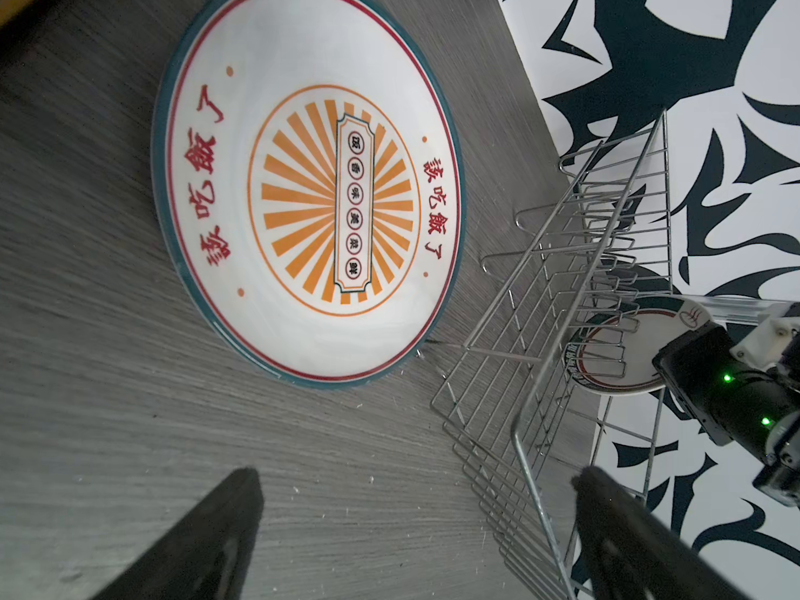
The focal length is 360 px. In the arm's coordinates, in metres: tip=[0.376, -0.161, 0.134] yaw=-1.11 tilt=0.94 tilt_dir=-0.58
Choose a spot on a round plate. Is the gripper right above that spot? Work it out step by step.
Round plate: at (309, 157)
Spot straight below the gripper: (212, 391)
Gap right in the image ~ 0.049 m
Gap up in the image ~ 0.113 m
Image right, in the arm's axes = (cos(yaw), sin(yaw)) = (cos(-1.11), sin(-1.11)) = (0.445, -0.896)
Image up, in the arm's axes = (-sin(yaw), cos(yaw)) = (0.896, 0.445)
Move = gap right * image right + gap up * image up = 0.049 * (0.445, -0.896) + 0.113 * (0.896, 0.445) = (0.123, 0.006) m
Goal = tip + move = (0.376, -0.161) + (0.123, 0.006) = (0.499, -0.155) m
Length of the move = sqrt(0.123**2 + 0.006**2) = 0.123 m
Lined up (within 0.02 m)? 0.123 >= 0.02, so no
